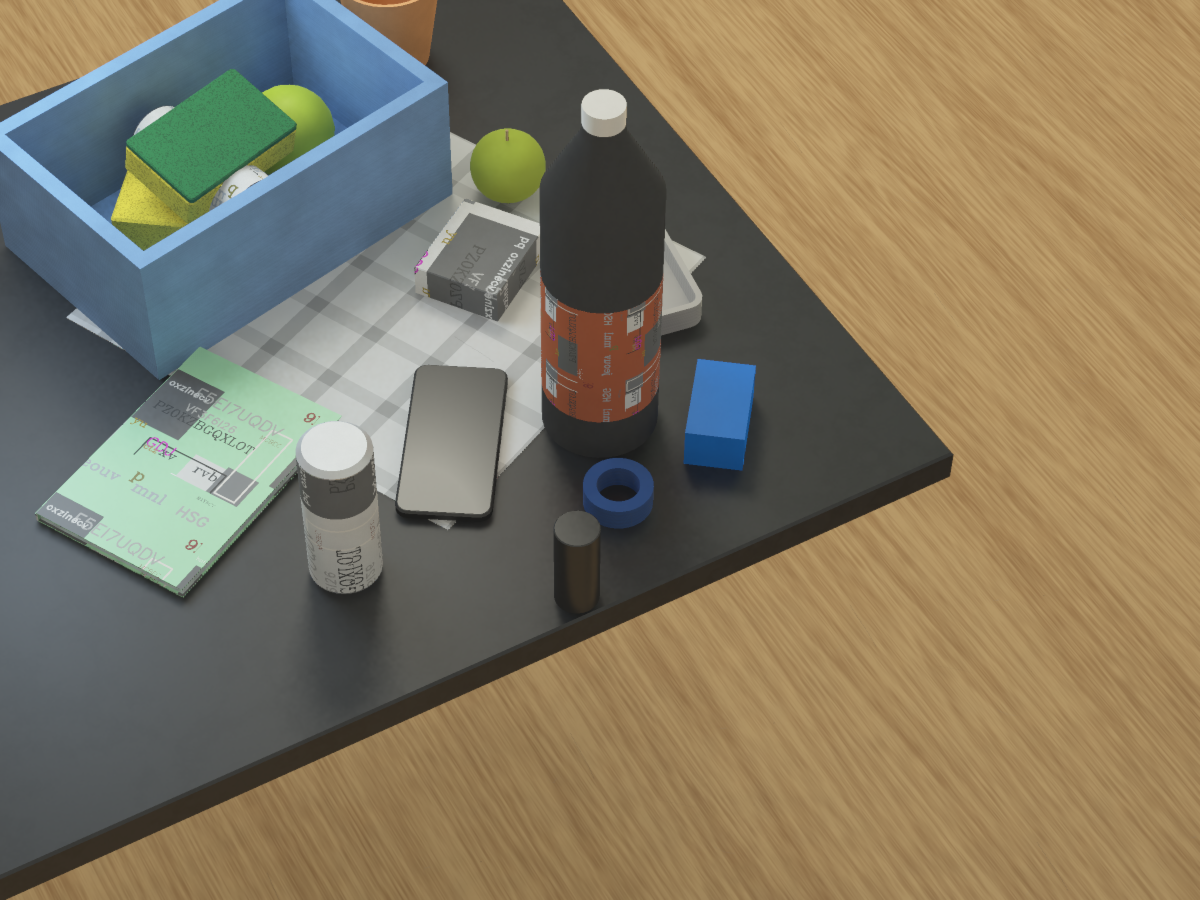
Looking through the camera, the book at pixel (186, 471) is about 196 cm away.
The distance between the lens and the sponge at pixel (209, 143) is 206 cm.
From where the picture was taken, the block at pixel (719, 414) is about 197 cm away.
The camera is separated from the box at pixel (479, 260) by 208 cm.
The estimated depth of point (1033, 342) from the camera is 314 cm.
